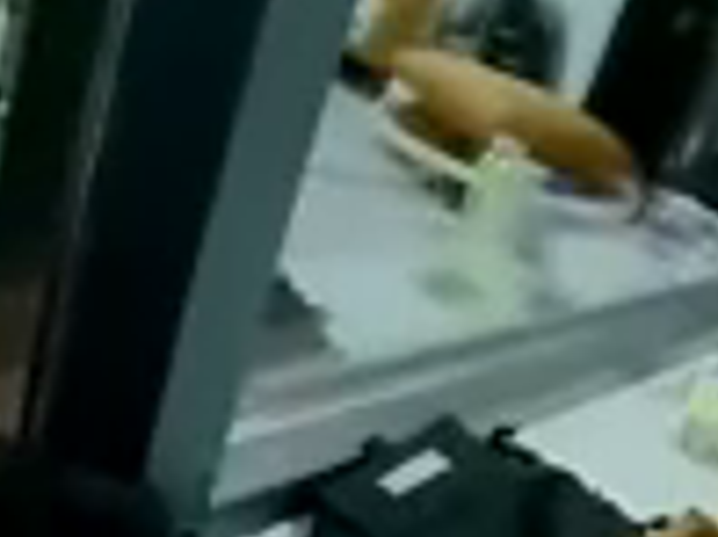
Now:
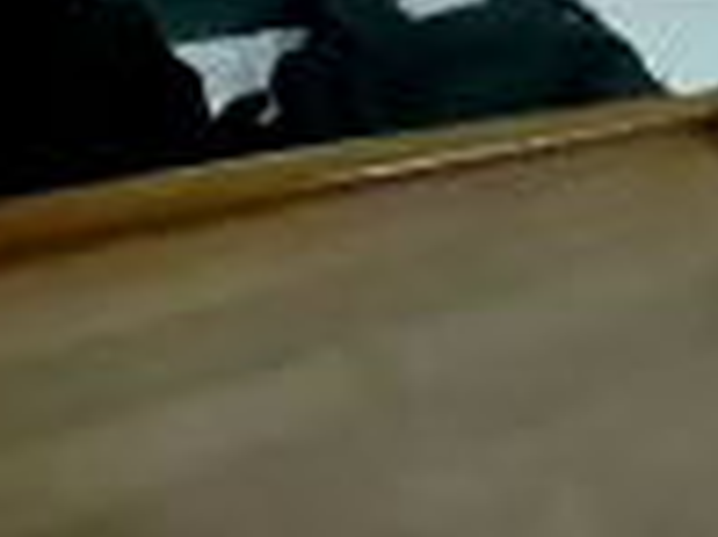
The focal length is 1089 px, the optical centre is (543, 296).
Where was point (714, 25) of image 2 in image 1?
[623, 430]
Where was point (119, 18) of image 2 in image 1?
out of view
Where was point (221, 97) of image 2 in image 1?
out of view
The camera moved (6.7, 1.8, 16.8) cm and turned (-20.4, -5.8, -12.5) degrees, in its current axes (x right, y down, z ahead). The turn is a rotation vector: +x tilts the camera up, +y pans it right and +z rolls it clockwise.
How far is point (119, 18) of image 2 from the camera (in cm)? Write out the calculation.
In image 1: out of view, so can't triangulate
Estimated depth ≈ 57.8 cm
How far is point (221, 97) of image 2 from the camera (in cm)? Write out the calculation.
In image 1: out of view, so can't triangulate
Estimated depth ≈ 72.8 cm
